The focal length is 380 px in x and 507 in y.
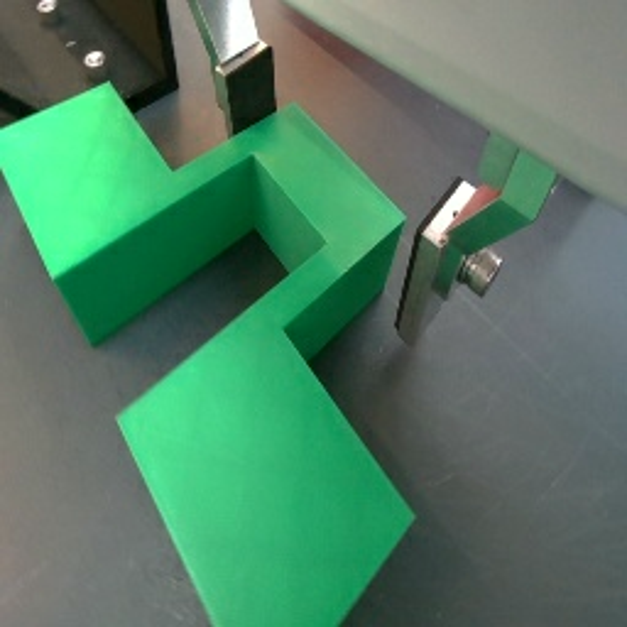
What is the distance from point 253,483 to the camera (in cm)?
8.9

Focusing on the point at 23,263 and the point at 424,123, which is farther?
the point at 424,123

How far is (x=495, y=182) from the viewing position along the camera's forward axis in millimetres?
92

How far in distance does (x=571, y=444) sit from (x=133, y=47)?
0.244 meters

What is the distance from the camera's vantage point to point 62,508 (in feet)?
0.367

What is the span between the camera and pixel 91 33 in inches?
8.12

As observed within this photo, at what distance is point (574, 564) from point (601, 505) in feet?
0.066

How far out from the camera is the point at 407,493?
122mm

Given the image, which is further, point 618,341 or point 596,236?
point 596,236

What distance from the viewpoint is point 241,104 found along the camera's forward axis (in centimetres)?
14.4

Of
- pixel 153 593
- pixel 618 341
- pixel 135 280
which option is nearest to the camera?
pixel 153 593

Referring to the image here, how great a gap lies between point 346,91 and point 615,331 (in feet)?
0.509

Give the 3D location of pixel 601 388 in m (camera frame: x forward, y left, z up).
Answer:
(0.144, -0.112, -0.021)

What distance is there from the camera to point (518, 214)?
3.44 inches

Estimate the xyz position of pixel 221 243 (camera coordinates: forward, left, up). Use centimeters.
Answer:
(15.5, 3.4, 2.1)

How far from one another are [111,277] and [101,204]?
0.71 inches

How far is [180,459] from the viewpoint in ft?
0.297

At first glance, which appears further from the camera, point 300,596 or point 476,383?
point 476,383

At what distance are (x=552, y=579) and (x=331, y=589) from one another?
7.8 cm

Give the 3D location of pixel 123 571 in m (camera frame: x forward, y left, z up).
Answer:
(0.106, 0.051, -0.054)

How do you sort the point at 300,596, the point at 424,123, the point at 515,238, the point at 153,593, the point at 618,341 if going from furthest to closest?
1. the point at 424,123
2. the point at 515,238
3. the point at 618,341
4. the point at 153,593
5. the point at 300,596

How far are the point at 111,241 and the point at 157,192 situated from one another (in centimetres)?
2.0

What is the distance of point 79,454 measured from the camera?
4.67 inches
